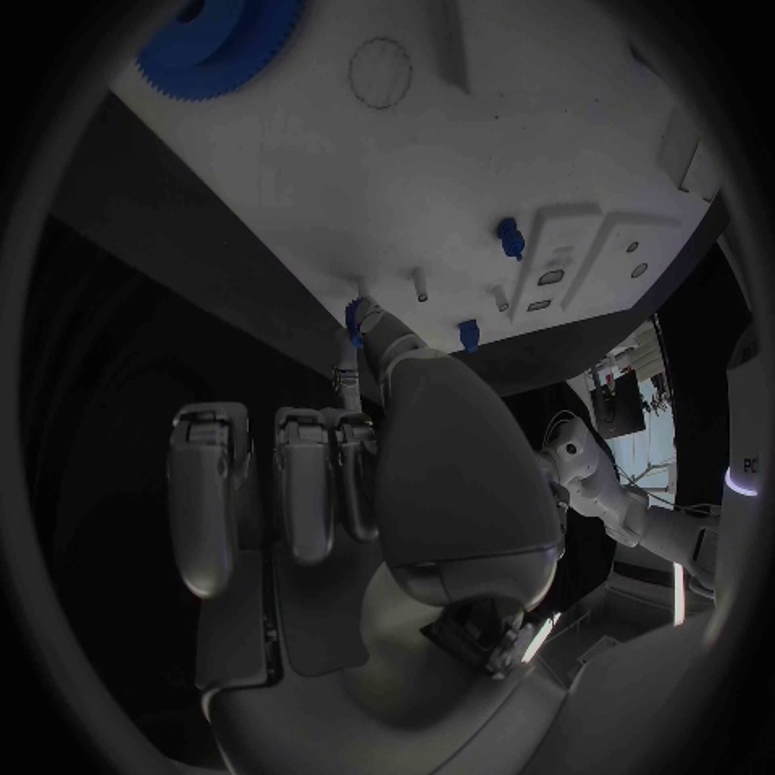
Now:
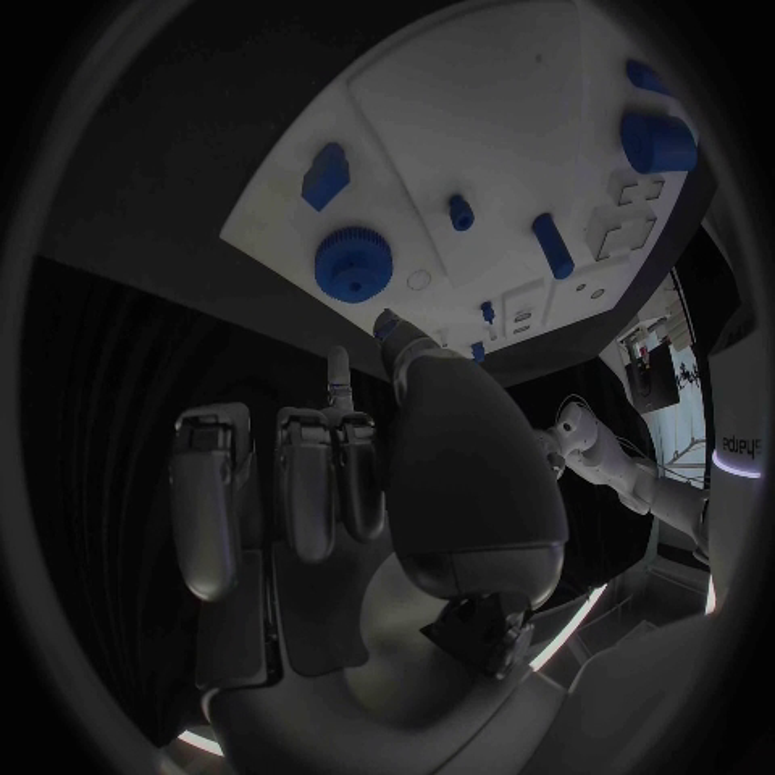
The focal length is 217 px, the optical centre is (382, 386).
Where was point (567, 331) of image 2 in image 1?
[576, 330]
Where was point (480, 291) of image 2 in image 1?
[507, 181]
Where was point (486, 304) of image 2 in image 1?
[510, 223]
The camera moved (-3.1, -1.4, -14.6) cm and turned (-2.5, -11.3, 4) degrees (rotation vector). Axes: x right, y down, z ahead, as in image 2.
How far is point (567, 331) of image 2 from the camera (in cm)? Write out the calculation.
In image 1: (576, 330)
Lens distortion: too large to triangulate
Depth by eye ≈ 32.7 cm
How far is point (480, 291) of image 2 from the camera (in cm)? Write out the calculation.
In image 1: (507, 181)
Lens distortion: too large to triangulate
Depth by eye ≈ 21.2 cm
